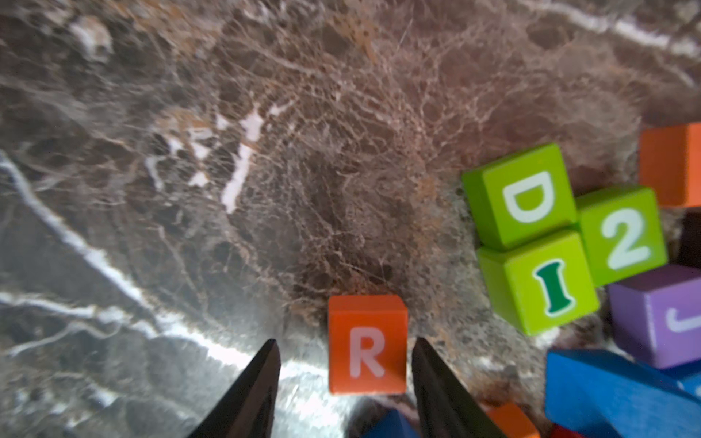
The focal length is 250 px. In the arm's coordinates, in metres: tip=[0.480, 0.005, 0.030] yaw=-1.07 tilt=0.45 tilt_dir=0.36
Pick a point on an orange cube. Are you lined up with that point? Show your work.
Orange cube: pixel (368, 320)
Where the gripper would land: (344, 351)
Offset right in the image ≈ 0.008 m
Offset up in the image ≈ 0.014 m
Image right, in the arm's axes = (cos(yaw), sin(yaw)) = (cos(-1.07), sin(-1.07)) = (0.480, -0.877)
Image up, in the arm's axes = (-sin(yaw), cos(yaw)) = (0.877, 0.480)
Move = offset right × image right + offset up × image up = 0.008 × (0.480, -0.877) + 0.014 × (0.877, 0.480) = (0.016, 0.000) m
Goal = tip + move = (0.480, 0.005) + (0.016, 0.000) = (0.496, 0.005) m
Distance to move = √(0.016² + 0.000²) = 0.016 m
Lined up (within 0.02 m)? 0.016 < 0.02, so yes
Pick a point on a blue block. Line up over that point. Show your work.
Blue block: pixel (607, 399)
Where the gripper would land: (344, 351)
Offset right in the image ≈ 0.103 m
Offset up in the image ≈ -0.019 m
Image right, in the arm's axes = (cos(yaw), sin(yaw)) = (cos(-1.07), sin(-1.07)) = (0.480, -0.877)
Image up, in the arm's axes = (-sin(yaw), cos(yaw)) = (0.877, 0.480)
Move = offset right × image right + offset up × image up = 0.103 × (0.480, -0.877) + (-0.019) × (0.877, 0.480) = (0.033, -0.099) m
Goal = tip + move = (0.480, 0.005) + (0.033, -0.099) = (0.513, -0.094) m
Distance to move = √(0.033² + (-0.099)²) = 0.104 m
Lined up before the move (within 0.02 m)? 0.104 ≥ 0.02, so no
